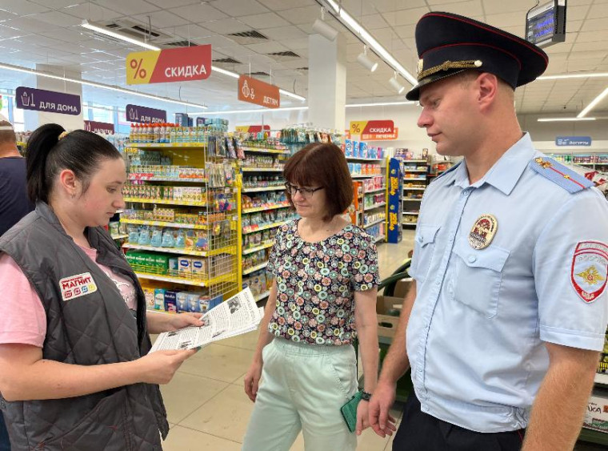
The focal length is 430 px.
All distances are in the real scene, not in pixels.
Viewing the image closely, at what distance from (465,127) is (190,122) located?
465 centimetres

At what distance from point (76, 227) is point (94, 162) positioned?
0.21 m

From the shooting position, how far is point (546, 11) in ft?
14.5

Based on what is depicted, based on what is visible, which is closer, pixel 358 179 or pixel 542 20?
pixel 542 20

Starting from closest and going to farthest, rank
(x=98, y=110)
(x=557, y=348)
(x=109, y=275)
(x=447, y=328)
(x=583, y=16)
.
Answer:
(x=557, y=348) < (x=447, y=328) < (x=109, y=275) < (x=583, y=16) < (x=98, y=110)

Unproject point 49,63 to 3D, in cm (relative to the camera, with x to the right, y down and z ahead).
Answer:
(-747, -473, 1255)

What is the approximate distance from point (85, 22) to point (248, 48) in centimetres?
450

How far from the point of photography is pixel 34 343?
42.4 inches

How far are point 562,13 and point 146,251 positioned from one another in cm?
532

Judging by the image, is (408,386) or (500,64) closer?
(500,64)

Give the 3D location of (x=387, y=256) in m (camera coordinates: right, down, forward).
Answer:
(1.80, 0.67, 9.24)

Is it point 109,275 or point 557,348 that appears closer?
point 557,348

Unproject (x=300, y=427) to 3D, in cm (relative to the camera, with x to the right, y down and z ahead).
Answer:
(-1, 82, 174)

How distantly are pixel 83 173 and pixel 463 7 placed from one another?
25.7 feet

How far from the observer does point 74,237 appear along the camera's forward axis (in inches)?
52.1

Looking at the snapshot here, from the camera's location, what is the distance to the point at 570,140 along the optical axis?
14.6 meters

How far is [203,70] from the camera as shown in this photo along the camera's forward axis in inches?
247

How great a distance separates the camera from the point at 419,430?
1222mm

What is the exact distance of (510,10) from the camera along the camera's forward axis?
7406 mm

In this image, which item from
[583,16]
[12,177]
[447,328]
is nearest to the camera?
[447,328]

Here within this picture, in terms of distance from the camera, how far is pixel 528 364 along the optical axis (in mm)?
1030

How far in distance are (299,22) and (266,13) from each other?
833 millimetres

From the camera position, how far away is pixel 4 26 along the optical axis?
9.04 metres
